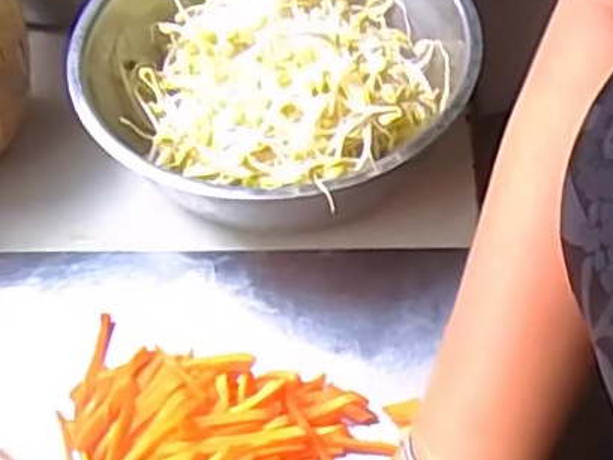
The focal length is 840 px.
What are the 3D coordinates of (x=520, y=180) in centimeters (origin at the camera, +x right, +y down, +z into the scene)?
(8.6, -2.0, 32.9)

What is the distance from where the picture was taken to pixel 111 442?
0.45 meters

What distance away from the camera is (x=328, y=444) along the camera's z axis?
0.47 m

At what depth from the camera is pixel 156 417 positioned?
1.494 feet

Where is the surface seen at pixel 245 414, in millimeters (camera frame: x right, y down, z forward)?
(-33, 102, 466)

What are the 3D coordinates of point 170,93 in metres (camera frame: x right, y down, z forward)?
(-0.093, -0.094, 0.594)

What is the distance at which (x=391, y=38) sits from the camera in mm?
589

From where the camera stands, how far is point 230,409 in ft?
1.52

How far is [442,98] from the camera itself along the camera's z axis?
1.953 feet

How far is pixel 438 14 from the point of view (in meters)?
0.61

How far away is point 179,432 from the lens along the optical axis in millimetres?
454

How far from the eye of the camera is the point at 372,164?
490 millimetres
